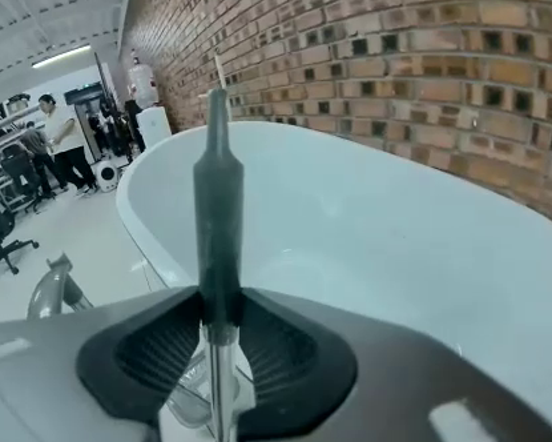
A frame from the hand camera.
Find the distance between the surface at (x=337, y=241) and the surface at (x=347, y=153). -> roughly 28.6 centimeters
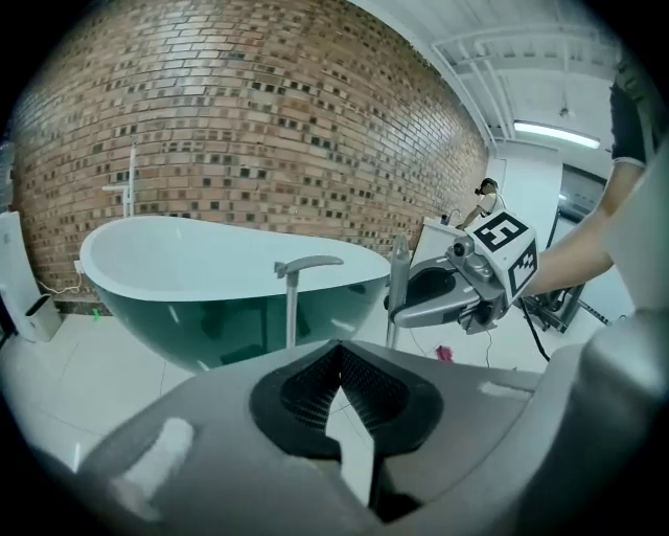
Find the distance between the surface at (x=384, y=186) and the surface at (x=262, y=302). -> roughly 118.2 centimeters
